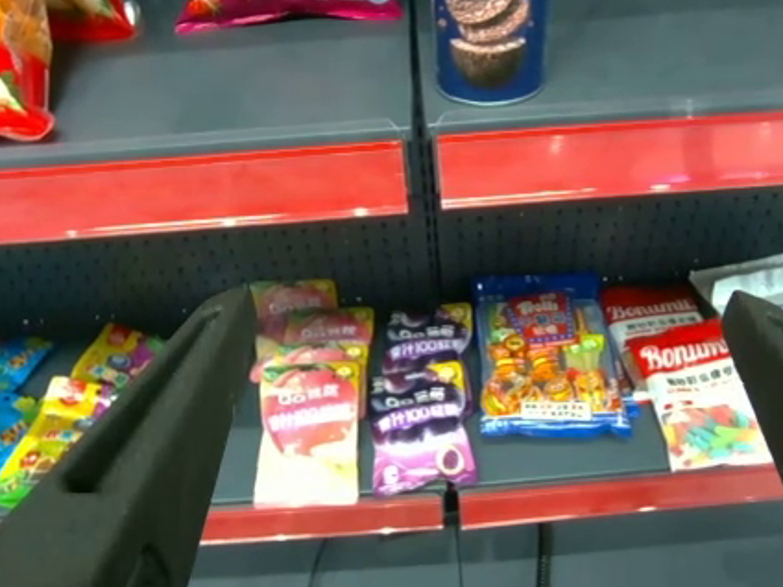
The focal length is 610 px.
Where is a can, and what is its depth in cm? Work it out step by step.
Location: (492, 24)
Edges: (436, 49), (543, 49)
Size in pixels = 543 - 436 = 107 px
Real size ≈ 6.5 cm
Distance = focal length × real size / size in pixels = 610 × 6.5 / 107 = 37.1 cm
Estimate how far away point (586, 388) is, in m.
0.704
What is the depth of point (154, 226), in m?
0.390
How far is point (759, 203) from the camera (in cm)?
79.9
